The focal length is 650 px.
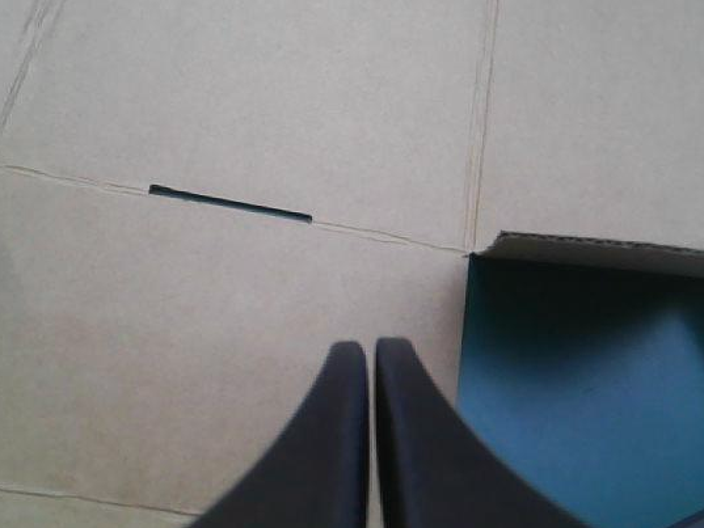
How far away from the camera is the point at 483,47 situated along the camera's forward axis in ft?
1.158

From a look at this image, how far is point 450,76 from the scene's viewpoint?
0.347m

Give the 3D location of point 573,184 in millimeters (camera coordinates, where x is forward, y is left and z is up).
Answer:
(338, -117, 42)

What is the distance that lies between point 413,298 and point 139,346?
0.127 m

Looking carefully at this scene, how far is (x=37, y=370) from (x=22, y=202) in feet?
0.254

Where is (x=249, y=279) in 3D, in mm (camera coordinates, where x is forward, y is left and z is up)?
(306, 48, -7)

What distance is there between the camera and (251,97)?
328 mm

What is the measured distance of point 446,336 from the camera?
0.312 m

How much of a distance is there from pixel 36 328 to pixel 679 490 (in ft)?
0.976

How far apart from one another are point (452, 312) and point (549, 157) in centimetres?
10.2

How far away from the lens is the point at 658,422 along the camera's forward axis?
31.1 cm

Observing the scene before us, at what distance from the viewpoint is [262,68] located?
333 mm

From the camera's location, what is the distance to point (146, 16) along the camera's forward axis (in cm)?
33.2

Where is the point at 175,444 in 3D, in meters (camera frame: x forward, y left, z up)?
(0.286, 0.075, -0.077)

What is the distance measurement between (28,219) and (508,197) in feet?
0.760

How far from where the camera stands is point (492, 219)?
1.077 ft

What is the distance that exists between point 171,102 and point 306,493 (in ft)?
0.930

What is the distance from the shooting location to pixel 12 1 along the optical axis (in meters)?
0.321
